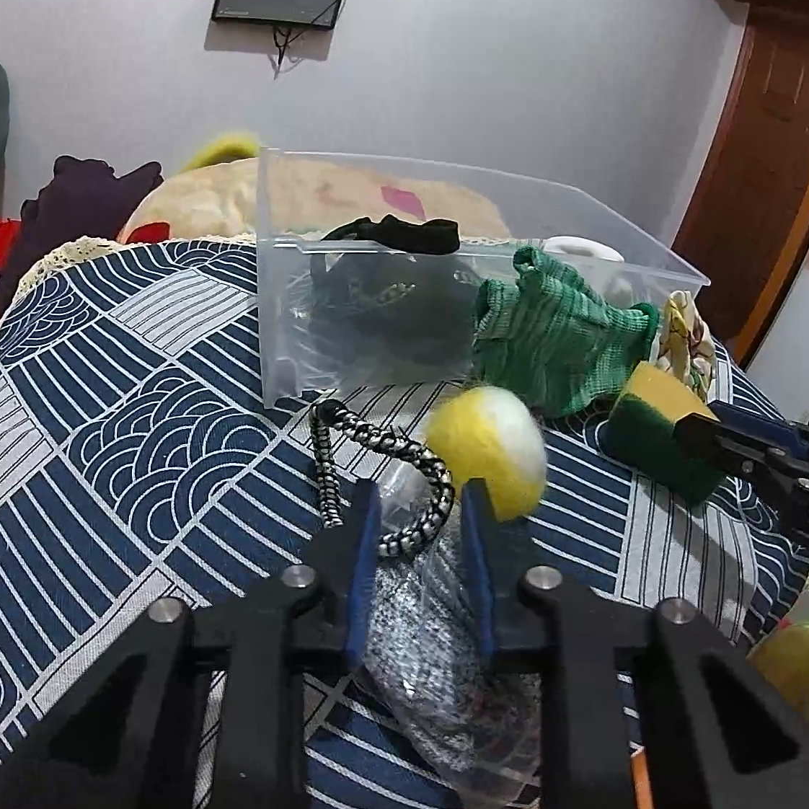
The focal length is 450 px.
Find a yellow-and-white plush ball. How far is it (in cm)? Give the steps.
Pixel: (484, 431)
Opposite edges: (458, 395), (531, 513)
Span in the image = √((531 − 458)² + (513 − 395)²) = 139 px
Real span ≈ 4.7 cm
Depth = focal length × real span ÷ span in the image = 450 × 4.7 ÷ 139 = 15.2 cm
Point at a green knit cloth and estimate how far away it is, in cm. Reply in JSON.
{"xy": [552, 343], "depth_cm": 17.7}
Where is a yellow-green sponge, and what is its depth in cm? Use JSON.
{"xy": [637, 434], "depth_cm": 18.8}
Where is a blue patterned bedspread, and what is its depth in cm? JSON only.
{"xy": [120, 467], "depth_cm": 14.3}
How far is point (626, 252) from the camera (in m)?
0.291
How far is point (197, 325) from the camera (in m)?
0.217
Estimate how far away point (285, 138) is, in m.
1.281
